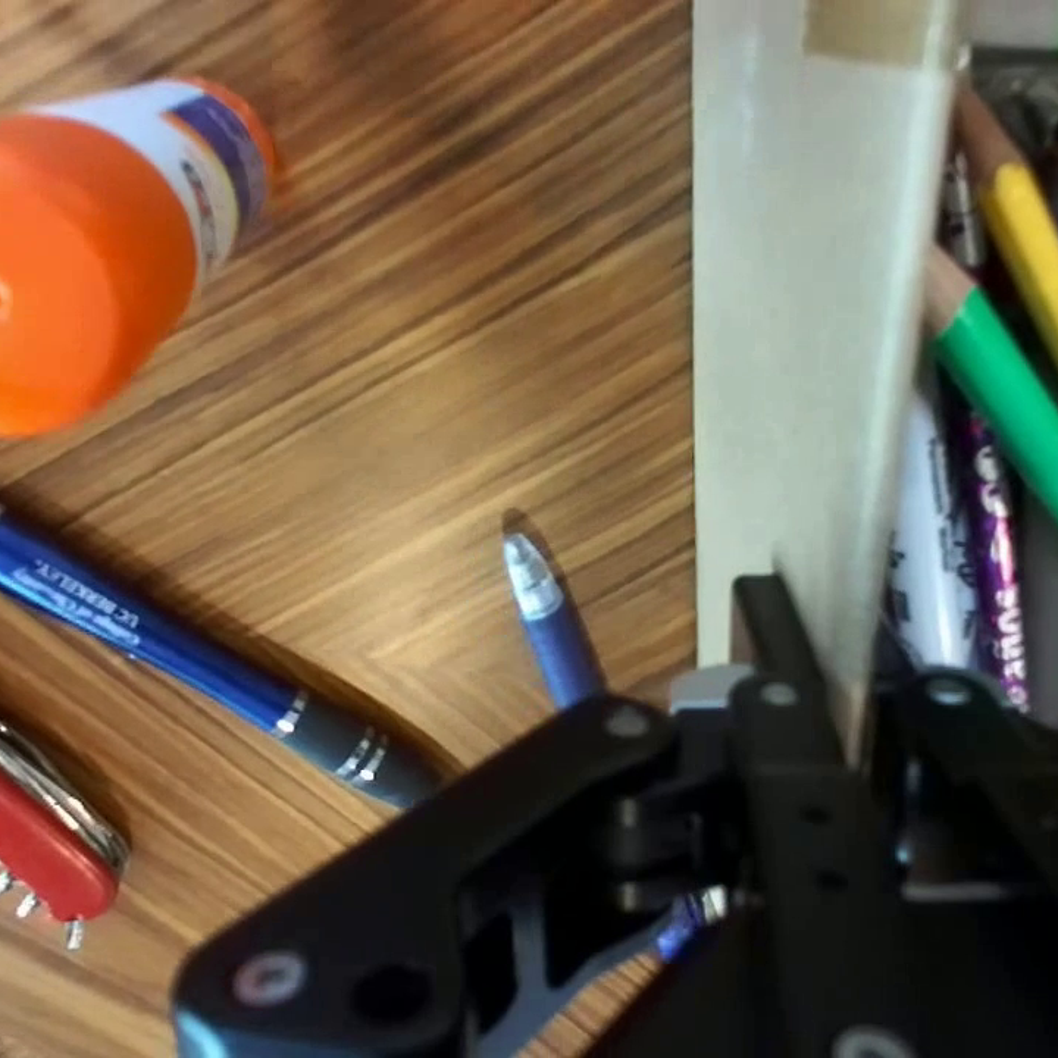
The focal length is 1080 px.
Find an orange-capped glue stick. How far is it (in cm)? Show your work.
Position in the image: (30, 232)
Edges: (23, 113), (93, 409)
Size in pixels = √((93 − 23)² + (409 − 113)²) = 304 px
Physical size ≈ 2.9 cm
Distance from the camera = focal length × physical size / size in pixels = 1080 × 2.9 / 304 = 10.3 cm
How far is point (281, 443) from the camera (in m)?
0.21
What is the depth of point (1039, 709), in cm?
17.2
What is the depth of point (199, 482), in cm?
21.2
